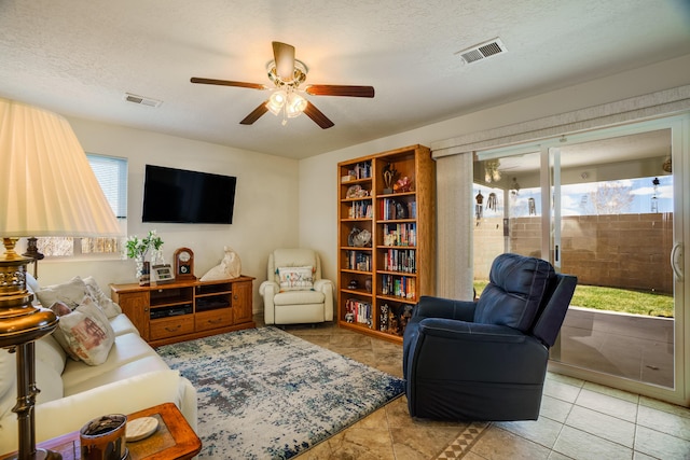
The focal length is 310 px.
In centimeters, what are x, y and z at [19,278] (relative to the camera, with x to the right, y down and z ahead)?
(-87, 13, 84)

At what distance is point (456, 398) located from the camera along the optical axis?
6.23 feet

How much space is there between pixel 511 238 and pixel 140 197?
13.6 feet

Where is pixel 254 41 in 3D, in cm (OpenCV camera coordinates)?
(-58, -121, 200)

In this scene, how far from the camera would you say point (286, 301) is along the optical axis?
379cm

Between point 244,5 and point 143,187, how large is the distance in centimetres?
283

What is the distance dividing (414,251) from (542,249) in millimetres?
1196

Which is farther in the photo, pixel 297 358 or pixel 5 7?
pixel 297 358

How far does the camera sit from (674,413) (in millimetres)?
2111

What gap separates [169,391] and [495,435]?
1.82 meters

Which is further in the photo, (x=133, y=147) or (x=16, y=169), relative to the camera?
(x=133, y=147)

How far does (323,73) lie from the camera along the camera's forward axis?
2424 millimetres

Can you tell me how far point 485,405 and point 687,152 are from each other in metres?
2.26

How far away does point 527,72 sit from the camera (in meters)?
2.39

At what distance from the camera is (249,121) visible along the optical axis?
2590mm

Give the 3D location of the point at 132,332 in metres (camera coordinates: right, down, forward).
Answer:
(-1.65, 0.79, 2.43)

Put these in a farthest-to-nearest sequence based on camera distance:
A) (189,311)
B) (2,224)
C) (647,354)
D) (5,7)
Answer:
1. (189,311)
2. (647,354)
3. (5,7)
4. (2,224)

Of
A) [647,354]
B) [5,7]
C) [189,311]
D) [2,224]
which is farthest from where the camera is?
[189,311]

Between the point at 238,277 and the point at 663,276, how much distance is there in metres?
4.11

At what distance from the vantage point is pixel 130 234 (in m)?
3.67

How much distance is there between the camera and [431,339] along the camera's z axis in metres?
1.86

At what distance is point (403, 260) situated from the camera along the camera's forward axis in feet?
11.7

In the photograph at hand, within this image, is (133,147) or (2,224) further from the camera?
(133,147)
